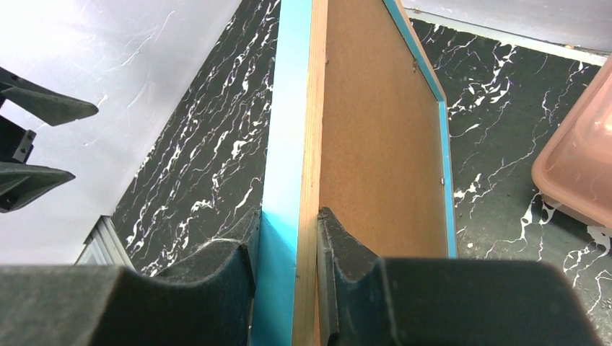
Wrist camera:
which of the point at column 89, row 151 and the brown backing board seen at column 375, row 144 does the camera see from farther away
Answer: point at column 89, row 151
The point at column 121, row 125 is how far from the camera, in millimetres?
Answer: 716
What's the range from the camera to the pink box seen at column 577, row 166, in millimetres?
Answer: 222
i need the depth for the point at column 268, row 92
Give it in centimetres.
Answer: 62.0
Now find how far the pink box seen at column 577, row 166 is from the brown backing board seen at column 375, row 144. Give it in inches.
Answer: 5.9
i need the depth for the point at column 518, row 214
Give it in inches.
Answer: 14.3
